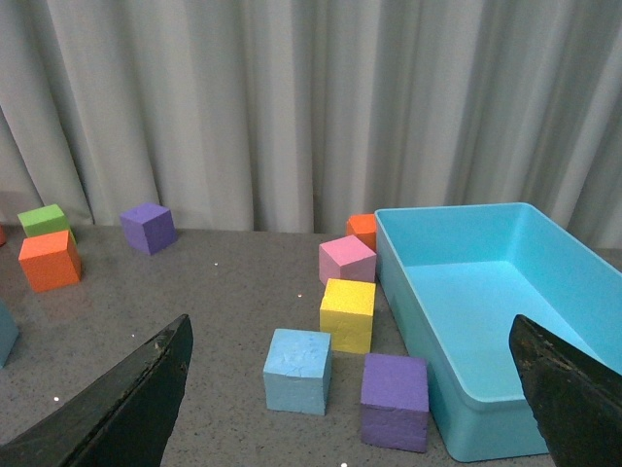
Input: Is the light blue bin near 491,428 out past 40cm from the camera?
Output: no
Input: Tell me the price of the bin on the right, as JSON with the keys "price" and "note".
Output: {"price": null, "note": "The price can't be told from the photo."}
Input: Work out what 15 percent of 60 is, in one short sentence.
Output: 15 percent of 60 is 9.
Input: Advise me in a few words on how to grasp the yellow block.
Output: Grip two opposite sides gently.
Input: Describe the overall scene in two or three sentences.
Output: Several colored blocks are spread over a dark, speckled surface, with an open, empty bin on the right. A pleated grey curtain hangs across the background. Two dark gripper fingers reach in from the lower left and lower right.
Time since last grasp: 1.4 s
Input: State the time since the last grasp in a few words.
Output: 1.4 s
